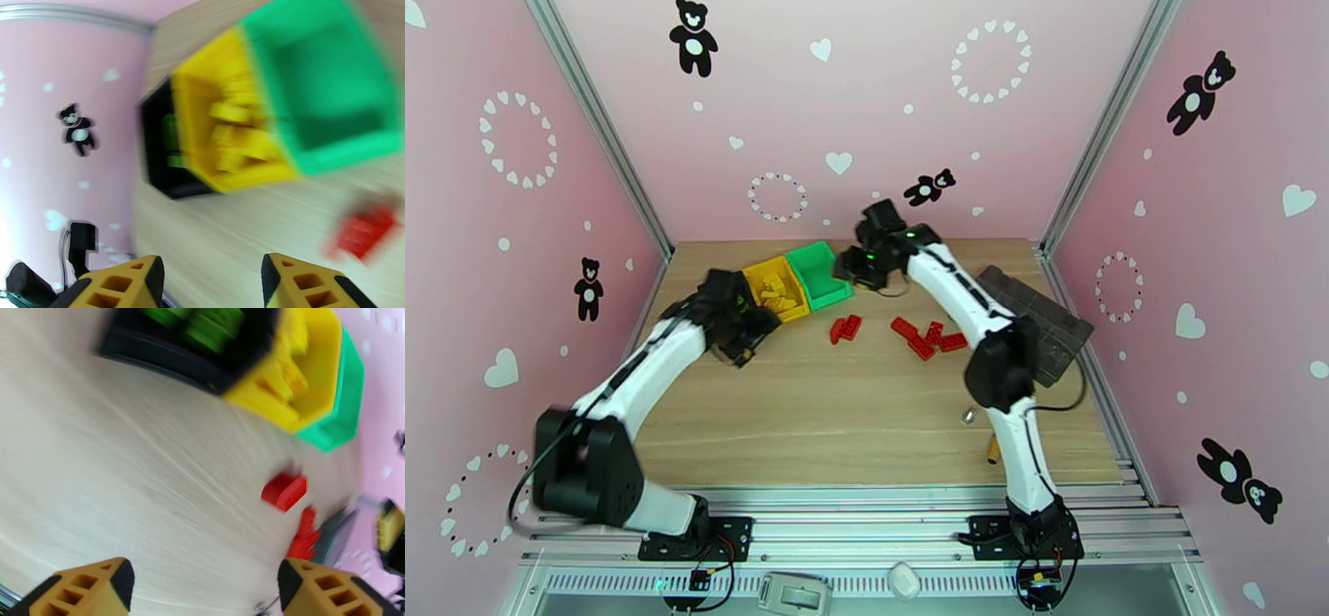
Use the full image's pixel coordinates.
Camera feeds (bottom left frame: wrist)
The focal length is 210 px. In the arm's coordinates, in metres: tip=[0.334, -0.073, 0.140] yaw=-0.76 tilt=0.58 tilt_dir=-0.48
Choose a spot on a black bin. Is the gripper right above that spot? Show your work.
Black bin: at (167, 359)
Spot straight below the gripper: (131, 478)
Gap right in the picture: about 0.022 m
Gap up in the picture: about 0.103 m
Picture right, in the arm's axes = (cos(yaw), sin(yaw)) = (cos(-0.76), sin(-0.76)) = (0.725, -0.689)
Picture up, in the arm's axes = (-sin(yaw), cos(yaw)) = (0.689, 0.725)
Move = gap right * picture right + gap up * picture up = 0.022 * (0.725, -0.689) + 0.103 * (0.689, 0.725) = (0.087, 0.060) m
Target = tip + move = (0.334, -0.073) + (0.087, 0.060) = (0.421, -0.013) m
Distance to move = sqrt(0.087^2 + 0.060^2) = 0.106 m
Lined up (within 0.02 m)? 0.106 >= 0.02, so no
